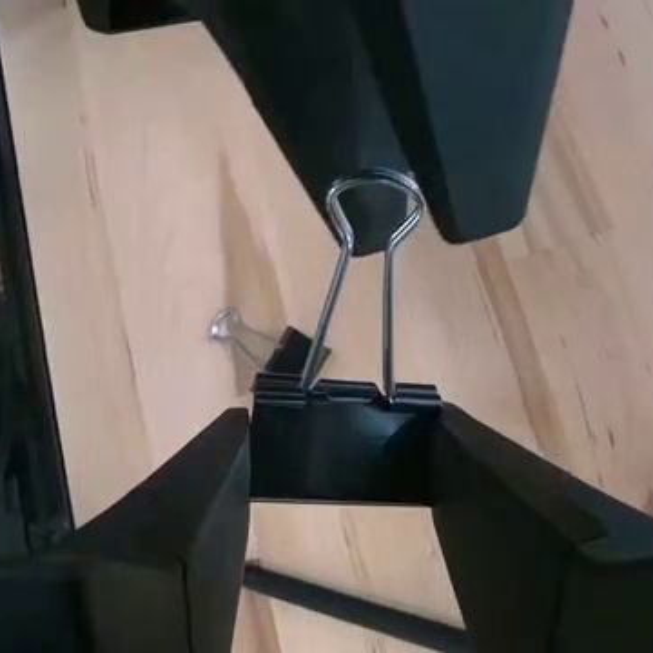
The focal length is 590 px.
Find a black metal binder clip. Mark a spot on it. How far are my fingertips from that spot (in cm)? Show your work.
Where the fingertips would meet: at (340, 426), depth ~ 10.9 cm
Black metal binder clip: at (340, 445), depth ~ 9.9 cm
Ahead = object depth - fingertip depth = 9.9 - 10.9 = -1.0 cm
Right of the fingertips ~ -0.1 cm
Down from the fingertips ~ 0.2 cm
Distance = sqrt(ahead**2 + right**2 + down**2) = sqrt((-1.0)**2 + (-0.1)**2 + 0.2**2) = 1.0 cm
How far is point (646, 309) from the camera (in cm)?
21.0
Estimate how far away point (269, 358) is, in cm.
24.9
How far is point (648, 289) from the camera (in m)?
0.210
